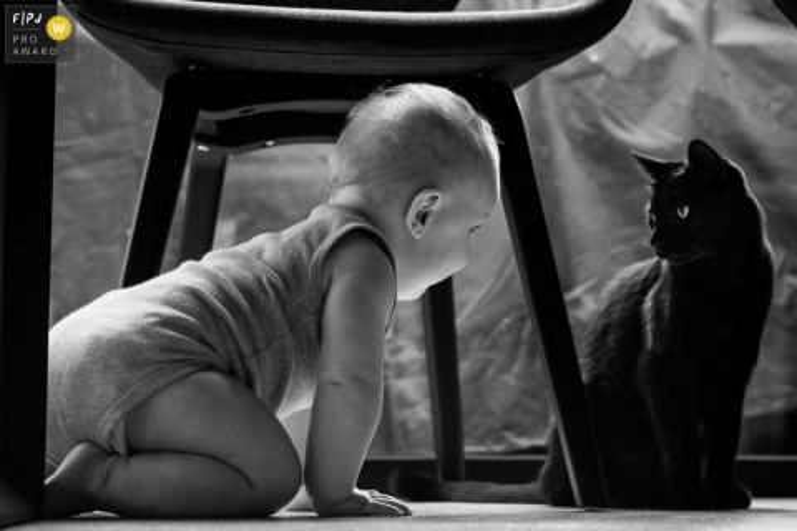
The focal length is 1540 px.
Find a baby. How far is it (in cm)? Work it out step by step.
Location: (271, 337)
Endpoints: (45, 516), (490, 128)
Apparent size = √((490 - 45)² + (516 - 128)²) = 590 px
Actual size ≈ 49.1 cm
Distance from the camera = focal length · actual size / apparent size = 1540 · 49.1 / 590 = 128.2 cm
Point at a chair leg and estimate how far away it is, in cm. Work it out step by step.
Location: (545, 291)
Endpoints: (495, 82), (598, 506)
Apparent size = √((598 - 495)² + (506 - 82)²) = 436 px
Actual size ≈ 41.4 cm
Distance from the camera = focal length · actual size / apparent size = 1540 · 41.4 / 436 = 146.2 cm
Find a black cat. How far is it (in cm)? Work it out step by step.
Location: (664, 352)
Endpoints: (572, 505), (744, 180)
Apparent size = √((744 - 572)² + (505 - 180)²) = 368 px
Actual size ≈ 40.2 cm
Distance from the camera = focal length · actual size / apparent size = 1540 · 40.2 / 368 = 168.2 cm
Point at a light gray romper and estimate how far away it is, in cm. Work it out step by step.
Location: (196, 331)
Endpoints: (47, 410), (386, 244)
Apparent size = √((386 - 47)² + (410 - 244)²) = 377 px
Actual size ≈ 31.5 cm
Distance from the camera = focal length · actual size / apparent size = 1540 · 31.5 / 377 = 128.7 cm
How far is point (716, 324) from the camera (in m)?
1.637
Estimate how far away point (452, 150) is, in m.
1.366
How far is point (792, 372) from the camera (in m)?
2.152
